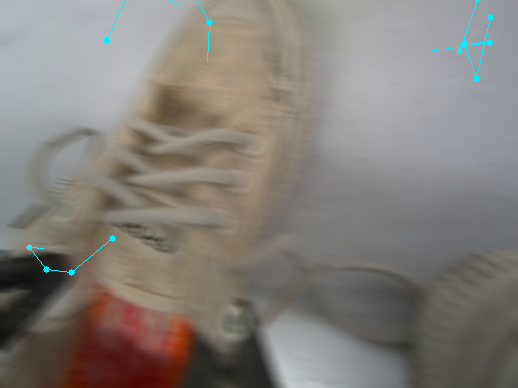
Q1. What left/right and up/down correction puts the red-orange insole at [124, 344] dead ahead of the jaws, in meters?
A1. I'd say 0.046 meters left and 0.026 meters down.

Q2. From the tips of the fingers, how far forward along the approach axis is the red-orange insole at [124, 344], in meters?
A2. Around 0.005 meters to go.

